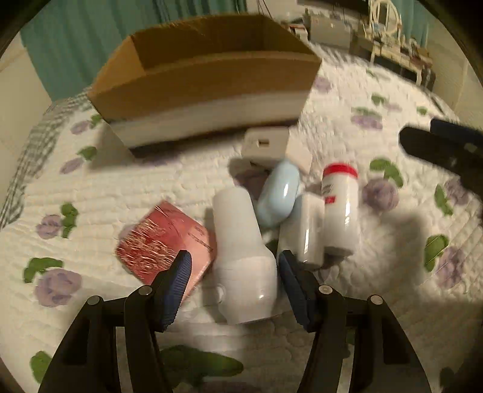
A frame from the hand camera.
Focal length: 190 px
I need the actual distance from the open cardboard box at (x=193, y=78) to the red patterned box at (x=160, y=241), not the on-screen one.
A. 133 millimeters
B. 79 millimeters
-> A
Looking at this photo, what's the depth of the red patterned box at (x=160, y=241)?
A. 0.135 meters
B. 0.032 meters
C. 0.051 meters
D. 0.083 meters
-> A
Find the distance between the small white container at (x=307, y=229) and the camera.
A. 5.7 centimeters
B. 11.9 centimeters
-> B
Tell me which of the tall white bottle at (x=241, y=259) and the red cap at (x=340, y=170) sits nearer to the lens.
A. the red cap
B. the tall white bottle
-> B
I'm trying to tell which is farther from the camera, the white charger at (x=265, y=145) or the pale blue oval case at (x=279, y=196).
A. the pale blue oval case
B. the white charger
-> B
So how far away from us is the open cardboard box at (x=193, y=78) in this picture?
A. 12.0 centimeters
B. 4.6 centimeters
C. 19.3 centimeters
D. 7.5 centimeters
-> A
